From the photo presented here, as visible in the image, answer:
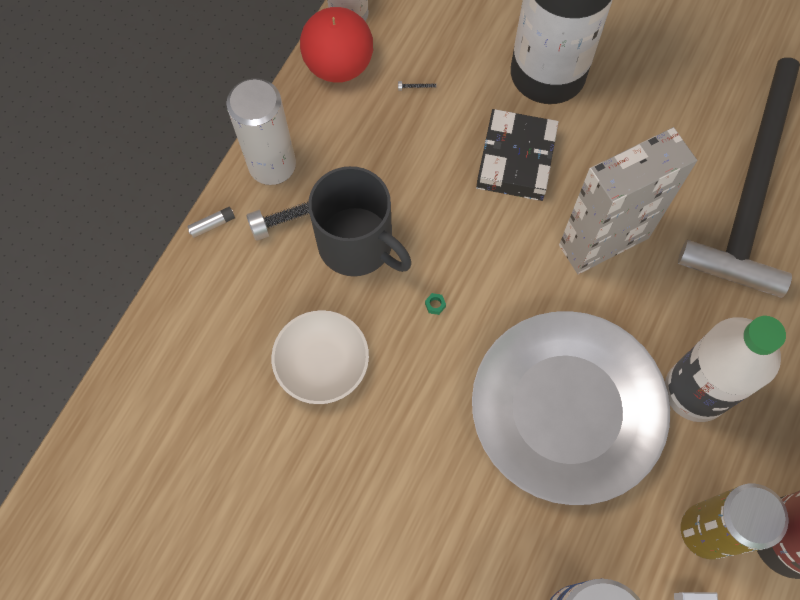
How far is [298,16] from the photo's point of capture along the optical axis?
73.63 inches

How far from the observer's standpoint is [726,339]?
2.544 ft

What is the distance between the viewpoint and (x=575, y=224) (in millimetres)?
901

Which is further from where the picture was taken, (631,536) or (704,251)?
(704,251)

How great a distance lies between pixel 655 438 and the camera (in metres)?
0.884

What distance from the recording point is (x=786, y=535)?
2.601 ft

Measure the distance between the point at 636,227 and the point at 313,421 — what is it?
0.377m

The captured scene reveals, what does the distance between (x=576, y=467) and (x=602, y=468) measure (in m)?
0.025

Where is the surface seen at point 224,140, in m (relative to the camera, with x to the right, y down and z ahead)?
(-0.342, -0.311, 1.774)

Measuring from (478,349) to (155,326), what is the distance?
336mm

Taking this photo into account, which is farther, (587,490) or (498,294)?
(498,294)

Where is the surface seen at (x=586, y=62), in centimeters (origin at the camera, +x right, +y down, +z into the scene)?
(20.0, -25.4, 97.4)

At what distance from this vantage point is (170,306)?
37.51 inches

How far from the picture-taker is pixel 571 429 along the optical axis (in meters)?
0.902

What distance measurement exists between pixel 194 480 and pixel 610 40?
67.7 cm

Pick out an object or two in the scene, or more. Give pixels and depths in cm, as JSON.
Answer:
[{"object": "box", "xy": [517, 155], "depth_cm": 97.9}, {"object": "bolt", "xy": [273, 219], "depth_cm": 96.3}]

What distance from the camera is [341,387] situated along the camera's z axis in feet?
2.994
